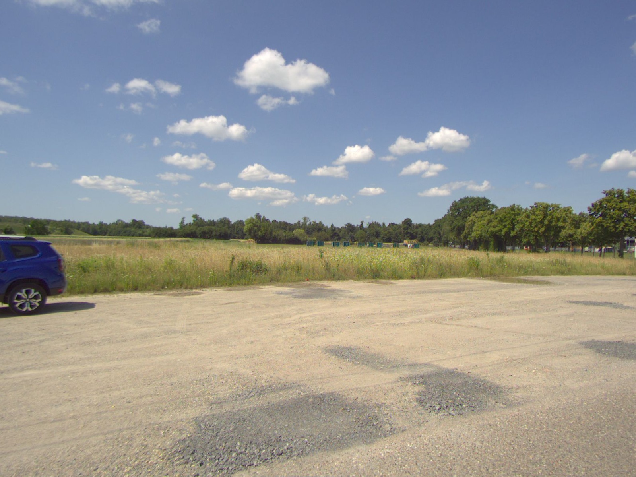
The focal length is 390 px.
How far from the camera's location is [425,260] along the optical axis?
72.9 feet

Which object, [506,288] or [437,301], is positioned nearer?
[437,301]

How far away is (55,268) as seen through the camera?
871cm

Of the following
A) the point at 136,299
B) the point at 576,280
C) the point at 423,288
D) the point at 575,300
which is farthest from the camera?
the point at 576,280

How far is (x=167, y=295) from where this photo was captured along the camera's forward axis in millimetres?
11640

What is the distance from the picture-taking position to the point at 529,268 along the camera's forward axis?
25.4 meters

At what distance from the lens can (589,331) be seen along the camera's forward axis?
7.52 metres

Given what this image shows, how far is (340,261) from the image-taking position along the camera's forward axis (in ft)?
62.7

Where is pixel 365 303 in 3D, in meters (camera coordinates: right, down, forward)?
(1.30, 1.71, 10.79)

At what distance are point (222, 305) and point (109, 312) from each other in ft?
8.38

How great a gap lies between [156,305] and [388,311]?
5.72 metres

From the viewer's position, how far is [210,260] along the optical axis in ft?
54.0

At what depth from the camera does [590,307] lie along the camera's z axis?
10.7 m

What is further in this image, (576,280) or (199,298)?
(576,280)

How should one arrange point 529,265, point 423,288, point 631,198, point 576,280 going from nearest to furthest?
1. point 423,288
2. point 576,280
3. point 529,265
4. point 631,198

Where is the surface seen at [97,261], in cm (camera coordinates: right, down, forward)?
(-767, 78, 1342)

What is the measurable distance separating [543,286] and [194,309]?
14.1 meters

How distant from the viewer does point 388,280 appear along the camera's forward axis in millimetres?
17590

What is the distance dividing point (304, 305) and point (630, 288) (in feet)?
45.2

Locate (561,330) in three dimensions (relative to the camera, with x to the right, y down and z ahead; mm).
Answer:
(4602, 1680, 7503)

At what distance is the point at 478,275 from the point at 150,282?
55.6ft

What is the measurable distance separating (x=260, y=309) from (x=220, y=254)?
7.70 meters
